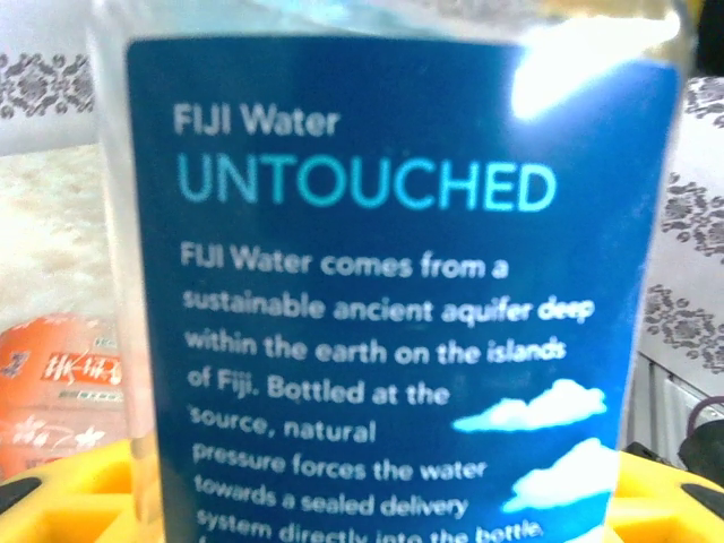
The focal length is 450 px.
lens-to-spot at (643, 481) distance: 65 millimetres
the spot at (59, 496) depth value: 60 millimetres
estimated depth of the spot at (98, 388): 256 millimetres
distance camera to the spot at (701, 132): 542 millimetres
